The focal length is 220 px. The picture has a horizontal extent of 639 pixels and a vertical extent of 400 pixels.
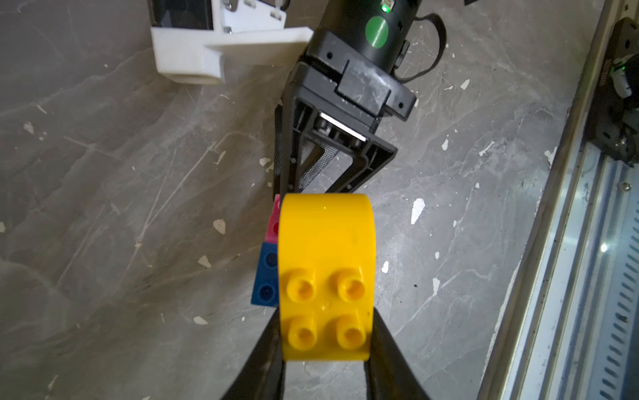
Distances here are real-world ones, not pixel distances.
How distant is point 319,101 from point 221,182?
0.415 ft

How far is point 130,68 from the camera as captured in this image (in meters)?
0.20

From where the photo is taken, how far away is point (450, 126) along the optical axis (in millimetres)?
251

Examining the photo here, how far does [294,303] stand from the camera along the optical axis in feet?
0.24

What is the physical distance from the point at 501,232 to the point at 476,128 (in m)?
0.11

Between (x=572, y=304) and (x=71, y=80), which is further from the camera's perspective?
(x=572, y=304)

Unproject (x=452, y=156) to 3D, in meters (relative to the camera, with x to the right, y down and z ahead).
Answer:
(0.144, -0.038, 0.245)

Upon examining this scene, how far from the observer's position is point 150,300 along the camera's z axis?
0.18 meters

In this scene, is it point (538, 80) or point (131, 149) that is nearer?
point (131, 149)

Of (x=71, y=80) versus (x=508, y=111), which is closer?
(x=71, y=80)

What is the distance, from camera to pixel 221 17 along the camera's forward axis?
12.2 centimetres

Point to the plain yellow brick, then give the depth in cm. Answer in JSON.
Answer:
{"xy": [326, 242], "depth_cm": 7.4}

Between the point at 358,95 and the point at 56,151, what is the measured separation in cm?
24.6

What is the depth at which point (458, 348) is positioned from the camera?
214 millimetres

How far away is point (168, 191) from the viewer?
0.19m

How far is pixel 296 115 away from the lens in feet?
0.41

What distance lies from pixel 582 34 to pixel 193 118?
51.4 cm

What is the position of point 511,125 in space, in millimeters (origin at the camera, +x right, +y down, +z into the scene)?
(226, -75, 266)
